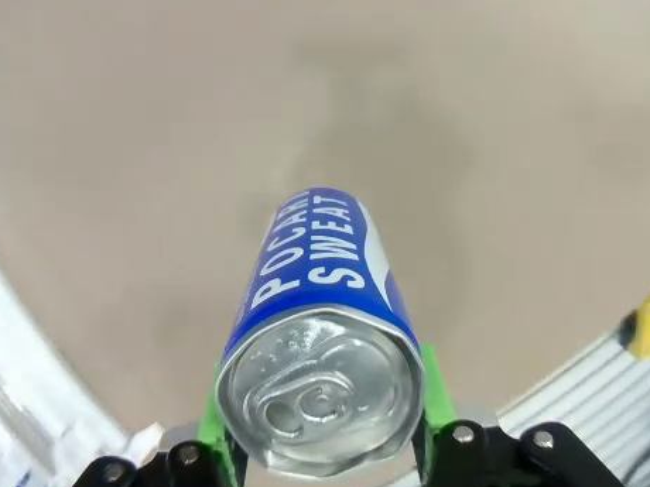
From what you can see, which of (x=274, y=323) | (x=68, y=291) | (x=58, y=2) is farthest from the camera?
(x=68, y=291)

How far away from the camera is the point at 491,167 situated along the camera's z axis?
37.4cm

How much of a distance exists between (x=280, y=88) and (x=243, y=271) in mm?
142

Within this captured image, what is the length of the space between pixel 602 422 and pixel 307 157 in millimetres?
524

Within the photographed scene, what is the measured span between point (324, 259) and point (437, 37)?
11.07 inches

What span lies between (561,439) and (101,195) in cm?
36.8

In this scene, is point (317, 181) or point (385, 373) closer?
point (385, 373)

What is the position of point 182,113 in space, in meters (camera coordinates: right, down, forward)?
(-0.106, -0.097, 0.364)

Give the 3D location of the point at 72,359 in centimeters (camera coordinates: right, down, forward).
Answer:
(-22.2, 10.3, 40.5)

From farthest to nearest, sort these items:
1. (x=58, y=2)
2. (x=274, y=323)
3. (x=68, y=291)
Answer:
1. (x=68, y=291)
2. (x=58, y=2)
3. (x=274, y=323)

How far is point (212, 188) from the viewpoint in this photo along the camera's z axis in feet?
1.234

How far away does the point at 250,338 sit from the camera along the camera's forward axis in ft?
0.373

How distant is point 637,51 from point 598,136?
8.7 centimetres

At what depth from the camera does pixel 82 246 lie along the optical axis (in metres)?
0.385

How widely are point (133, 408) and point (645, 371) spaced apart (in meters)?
0.605

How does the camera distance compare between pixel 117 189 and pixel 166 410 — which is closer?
pixel 117 189

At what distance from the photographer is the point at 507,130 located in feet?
1.209

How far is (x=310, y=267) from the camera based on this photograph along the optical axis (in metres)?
0.134

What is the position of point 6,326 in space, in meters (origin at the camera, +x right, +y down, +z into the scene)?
(-0.285, 0.075, 0.393)

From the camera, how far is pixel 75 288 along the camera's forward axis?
392 mm

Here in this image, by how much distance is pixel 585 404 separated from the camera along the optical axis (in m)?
0.570

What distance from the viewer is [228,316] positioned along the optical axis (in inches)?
15.63

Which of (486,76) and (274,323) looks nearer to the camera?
(274,323)
